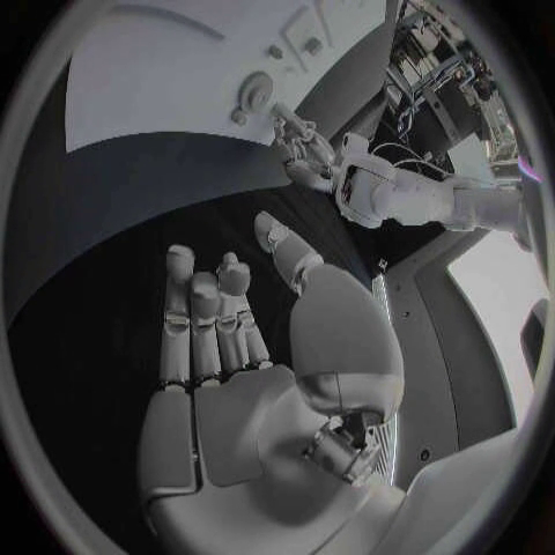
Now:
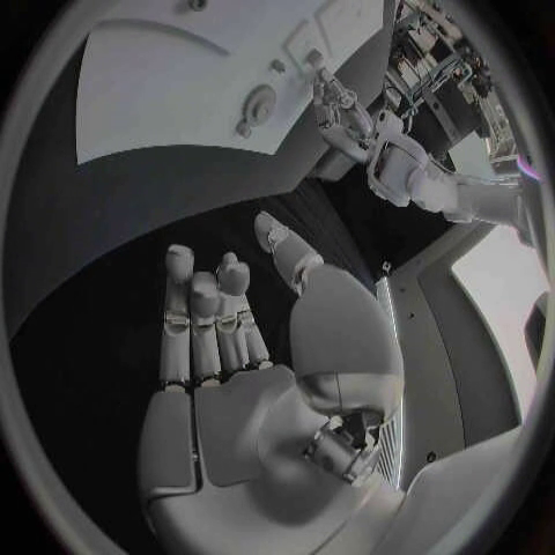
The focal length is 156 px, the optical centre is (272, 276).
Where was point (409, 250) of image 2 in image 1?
[406, 248]
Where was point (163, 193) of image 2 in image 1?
[155, 182]
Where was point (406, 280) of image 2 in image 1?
[402, 278]
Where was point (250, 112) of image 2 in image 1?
[245, 99]
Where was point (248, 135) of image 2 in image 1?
[242, 123]
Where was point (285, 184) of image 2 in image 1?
[282, 176]
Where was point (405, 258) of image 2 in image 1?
[401, 256]
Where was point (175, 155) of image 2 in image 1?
[167, 142]
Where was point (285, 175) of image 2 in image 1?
[282, 167]
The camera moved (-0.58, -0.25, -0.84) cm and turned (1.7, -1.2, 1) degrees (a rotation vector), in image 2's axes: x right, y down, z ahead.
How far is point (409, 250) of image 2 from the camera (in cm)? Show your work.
Match in image 1: (406, 248)
Lens distortion: too large to triangulate
Depth by eye ≈ 339.8 cm
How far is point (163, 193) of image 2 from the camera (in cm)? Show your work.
Match in image 1: (155, 182)
Lens distortion: too large to triangulate
Depth by eye ≈ 20.2 cm
